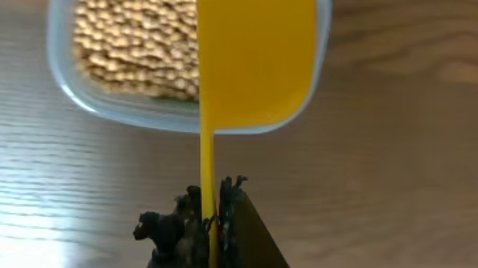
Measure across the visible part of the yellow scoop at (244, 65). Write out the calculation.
True size ~ 2.7 cm
Edges: (199, 65), (312, 65)
Apparent size = 312 - 199 = 113 px
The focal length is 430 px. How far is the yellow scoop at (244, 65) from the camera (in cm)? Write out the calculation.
Depth = focal length * true size / apparent size = 430 * 2.7 / 113 = 10.3 cm
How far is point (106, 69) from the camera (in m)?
0.26
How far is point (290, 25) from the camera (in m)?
0.10
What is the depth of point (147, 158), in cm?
33.2
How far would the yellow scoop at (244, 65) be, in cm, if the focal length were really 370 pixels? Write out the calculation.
Depth = focal length * true size / apparent size = 370 * 2.7 / 113 = 8.8 cm
